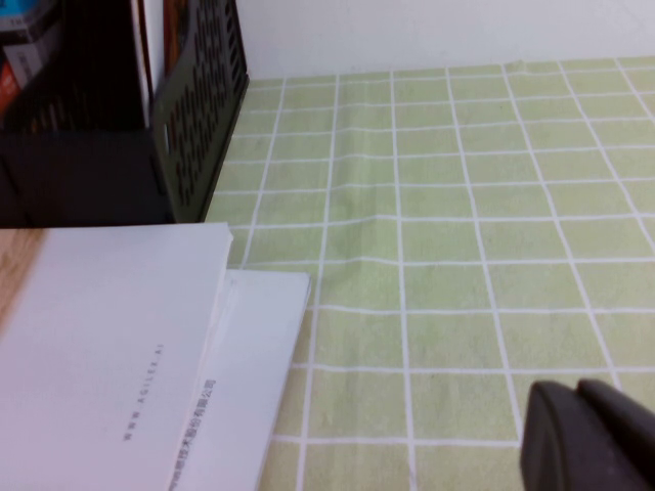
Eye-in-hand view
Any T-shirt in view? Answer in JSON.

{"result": false}

The spot at pixel x=569, y=119 further away than the flat books at x=103, y=349? Answer in JSON.

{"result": true}

